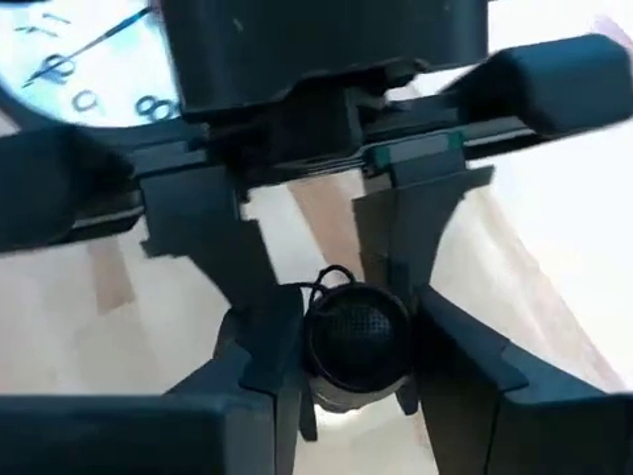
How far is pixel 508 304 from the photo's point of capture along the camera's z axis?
0.609ft

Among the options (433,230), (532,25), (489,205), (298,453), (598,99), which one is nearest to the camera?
(598,99)

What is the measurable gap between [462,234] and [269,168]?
11.7 centimetres

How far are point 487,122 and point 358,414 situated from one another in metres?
0.124

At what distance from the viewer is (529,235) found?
194mm

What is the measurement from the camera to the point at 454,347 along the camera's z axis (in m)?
0.073

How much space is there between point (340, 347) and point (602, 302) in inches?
6.12

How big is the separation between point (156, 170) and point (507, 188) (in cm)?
16.2

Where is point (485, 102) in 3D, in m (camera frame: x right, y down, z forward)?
(0.044, -0.035, 0.111)

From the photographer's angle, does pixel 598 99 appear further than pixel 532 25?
No

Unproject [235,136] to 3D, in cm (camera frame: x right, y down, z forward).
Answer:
(-2.0, -2.5, 10.7)

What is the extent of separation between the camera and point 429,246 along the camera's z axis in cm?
12.0

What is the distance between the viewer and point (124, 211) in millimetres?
121

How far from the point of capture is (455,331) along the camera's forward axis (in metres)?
0.078

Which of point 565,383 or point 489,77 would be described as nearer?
point 565,383

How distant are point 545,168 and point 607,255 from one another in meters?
0.049

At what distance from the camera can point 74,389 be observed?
0.183 meters

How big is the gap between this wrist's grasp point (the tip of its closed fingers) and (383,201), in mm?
35

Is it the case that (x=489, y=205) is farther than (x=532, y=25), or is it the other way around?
(x=532, y=25)

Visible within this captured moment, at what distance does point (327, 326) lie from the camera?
0.286 feet

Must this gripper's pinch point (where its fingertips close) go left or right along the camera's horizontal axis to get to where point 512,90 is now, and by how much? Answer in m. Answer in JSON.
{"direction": "right", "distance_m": 0.033}

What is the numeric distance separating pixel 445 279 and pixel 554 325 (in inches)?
1.98

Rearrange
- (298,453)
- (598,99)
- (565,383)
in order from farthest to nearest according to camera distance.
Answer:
1. (298,453)
2. (598,99)
3. (565,383)

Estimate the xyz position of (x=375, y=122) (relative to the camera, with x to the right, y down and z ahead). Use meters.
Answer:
(0.016, -0.032, 0.119)

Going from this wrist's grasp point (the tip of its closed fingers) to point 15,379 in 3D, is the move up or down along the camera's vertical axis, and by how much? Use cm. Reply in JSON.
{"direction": "down", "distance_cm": 4.2}

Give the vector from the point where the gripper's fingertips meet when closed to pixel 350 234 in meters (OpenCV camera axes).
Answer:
(0.002, -0.020, 0.090)

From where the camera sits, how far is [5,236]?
0.086 meters
